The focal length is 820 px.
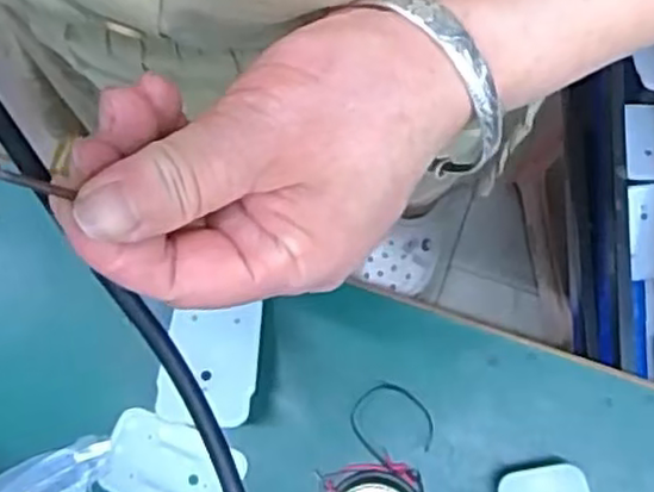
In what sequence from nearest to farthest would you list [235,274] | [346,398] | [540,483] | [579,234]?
[235,274] < [540,483] < [346,398] < [579,234]

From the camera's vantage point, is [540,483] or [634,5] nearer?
[634,5]

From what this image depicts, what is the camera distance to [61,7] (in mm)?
260

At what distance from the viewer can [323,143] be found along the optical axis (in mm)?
206

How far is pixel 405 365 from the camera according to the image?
0.422 m

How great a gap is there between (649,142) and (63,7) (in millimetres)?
470

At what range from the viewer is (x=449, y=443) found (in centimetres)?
41.4

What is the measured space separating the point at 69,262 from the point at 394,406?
194mm

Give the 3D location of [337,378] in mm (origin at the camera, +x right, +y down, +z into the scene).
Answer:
(6, 68, 426)

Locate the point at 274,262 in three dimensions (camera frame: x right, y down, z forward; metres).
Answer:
(-0.013, 0.004, 0.211)

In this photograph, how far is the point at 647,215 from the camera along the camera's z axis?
0.589m

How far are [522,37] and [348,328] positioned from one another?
23.9cm

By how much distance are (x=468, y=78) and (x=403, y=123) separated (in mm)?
24

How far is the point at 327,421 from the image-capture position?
16.64 inches

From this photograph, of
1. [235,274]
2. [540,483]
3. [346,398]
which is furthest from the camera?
[346,398]

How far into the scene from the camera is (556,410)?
411 mm

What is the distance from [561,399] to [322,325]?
12.8 centimetres

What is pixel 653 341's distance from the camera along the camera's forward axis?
0.596m

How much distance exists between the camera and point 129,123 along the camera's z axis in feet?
0.721

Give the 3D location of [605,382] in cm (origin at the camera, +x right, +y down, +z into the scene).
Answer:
(14.1, 6.9, 40.8)

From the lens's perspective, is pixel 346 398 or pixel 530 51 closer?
pixel 530 51

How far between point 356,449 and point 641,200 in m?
0.313
